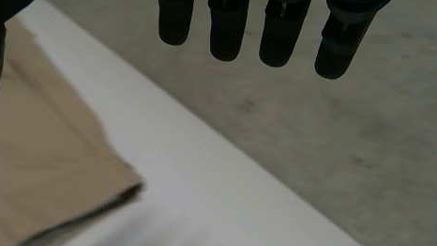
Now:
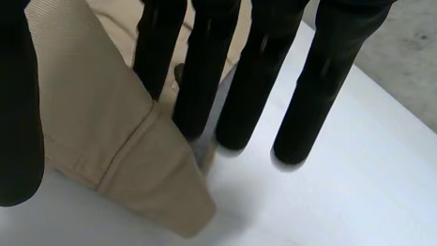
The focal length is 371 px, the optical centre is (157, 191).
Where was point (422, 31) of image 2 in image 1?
[249, 99]
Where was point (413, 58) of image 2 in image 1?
[246, 119]
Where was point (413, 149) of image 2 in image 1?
[242, 193]
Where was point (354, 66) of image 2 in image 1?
[207, 125]
